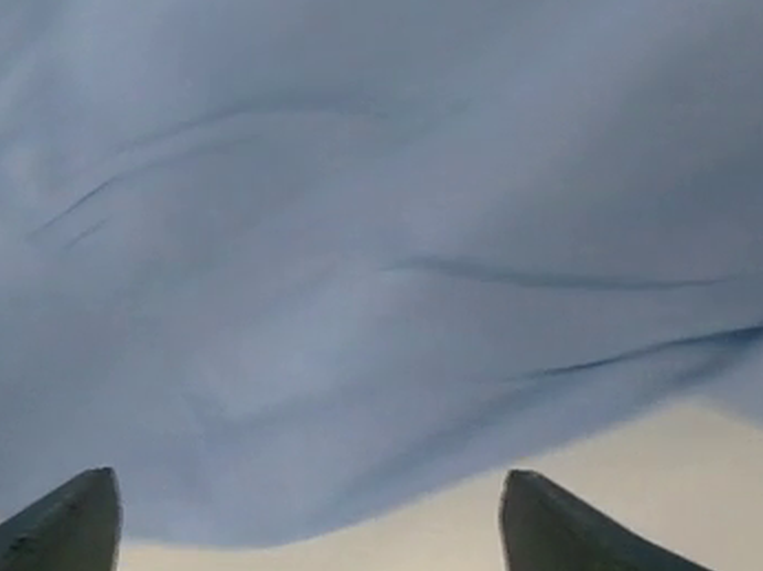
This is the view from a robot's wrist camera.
the blue cloth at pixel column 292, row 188 fingertip range: 12.9 cm.
